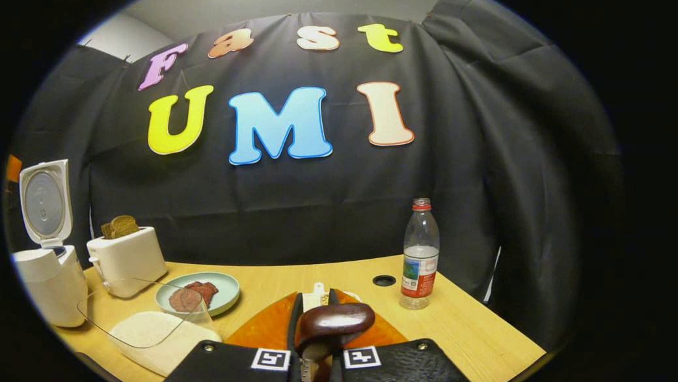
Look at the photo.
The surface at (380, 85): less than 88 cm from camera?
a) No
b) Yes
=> b)
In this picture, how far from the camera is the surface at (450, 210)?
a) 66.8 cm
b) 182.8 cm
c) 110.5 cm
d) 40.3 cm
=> a)
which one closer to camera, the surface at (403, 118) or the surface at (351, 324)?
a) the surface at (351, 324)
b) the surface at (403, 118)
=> a)
